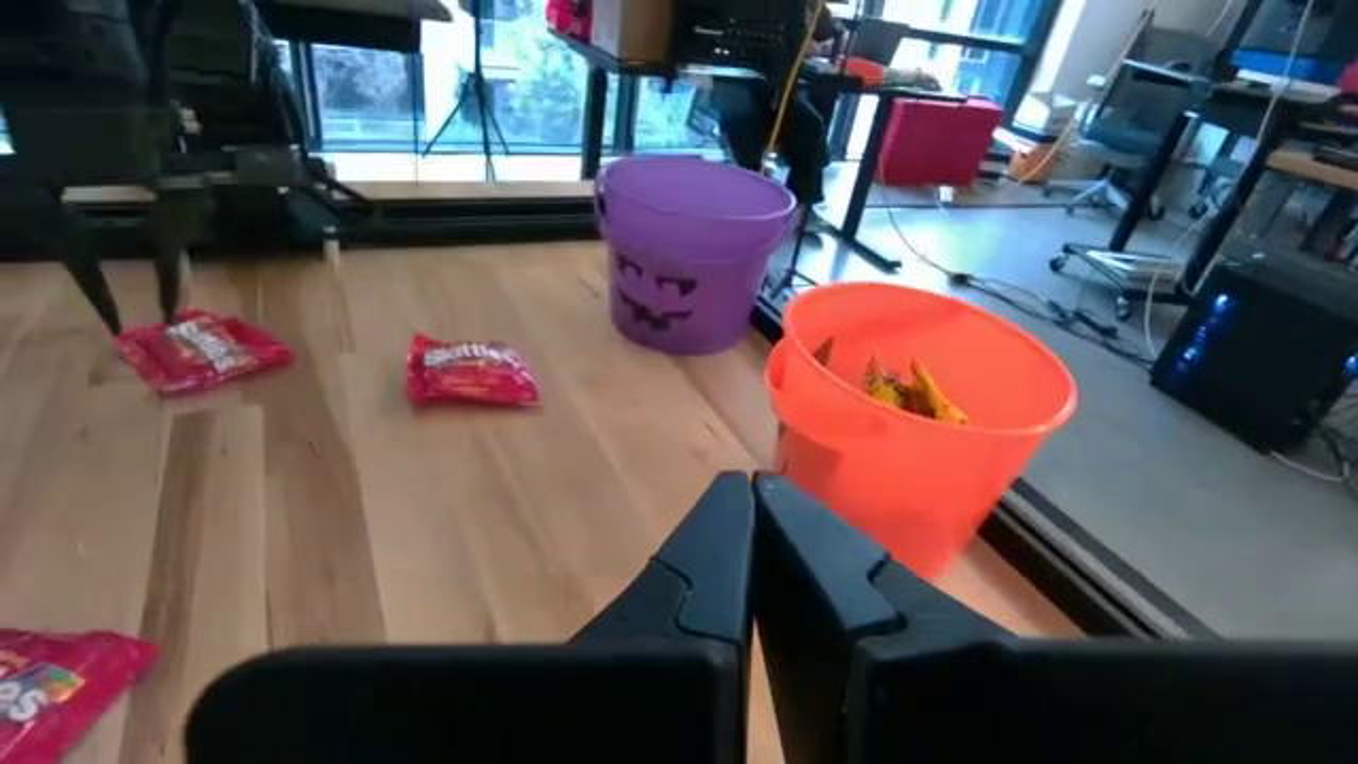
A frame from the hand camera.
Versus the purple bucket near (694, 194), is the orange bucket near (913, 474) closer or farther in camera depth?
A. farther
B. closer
B
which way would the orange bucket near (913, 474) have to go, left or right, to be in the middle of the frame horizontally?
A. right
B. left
B
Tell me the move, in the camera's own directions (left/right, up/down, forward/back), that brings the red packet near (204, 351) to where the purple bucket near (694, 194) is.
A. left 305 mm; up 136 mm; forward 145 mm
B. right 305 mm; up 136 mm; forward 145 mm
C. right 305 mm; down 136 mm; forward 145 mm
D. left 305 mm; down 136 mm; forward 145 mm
B
